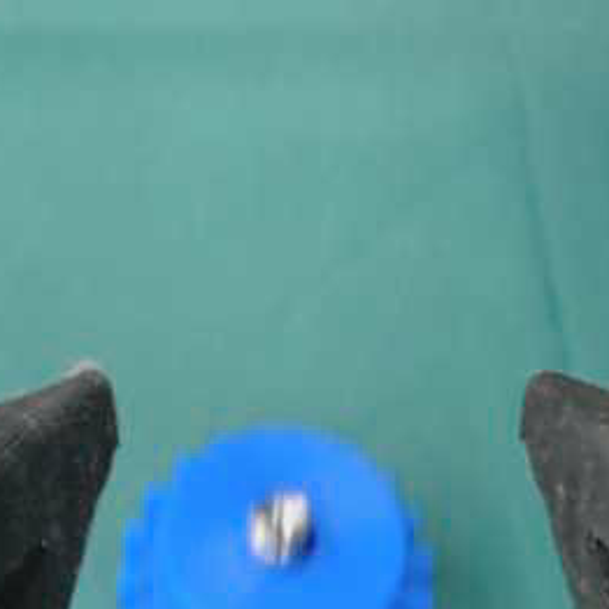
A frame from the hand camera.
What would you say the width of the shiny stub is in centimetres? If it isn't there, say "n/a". 1.3 cm
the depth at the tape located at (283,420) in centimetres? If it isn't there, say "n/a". n/a
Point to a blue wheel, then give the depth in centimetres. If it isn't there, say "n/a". (275,586), 28.8 cm
